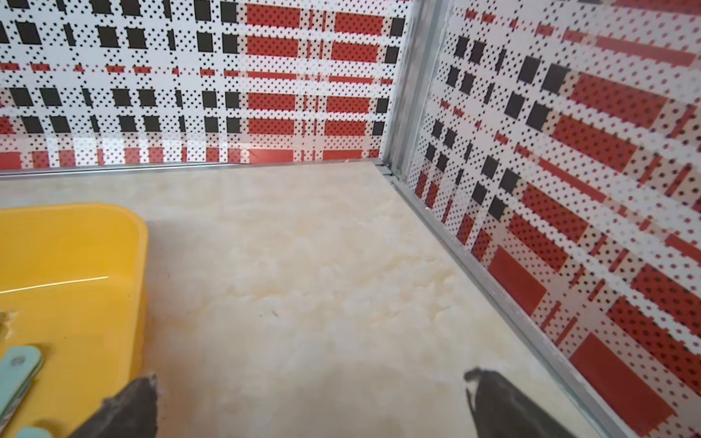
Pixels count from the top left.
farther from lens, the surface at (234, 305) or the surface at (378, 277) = surface at (378, 277)
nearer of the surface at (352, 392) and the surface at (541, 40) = surface at (352, 392)
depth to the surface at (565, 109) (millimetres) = 326
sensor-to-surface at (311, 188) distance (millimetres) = 438
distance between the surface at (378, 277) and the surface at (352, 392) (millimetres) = 118
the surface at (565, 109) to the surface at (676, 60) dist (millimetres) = 76
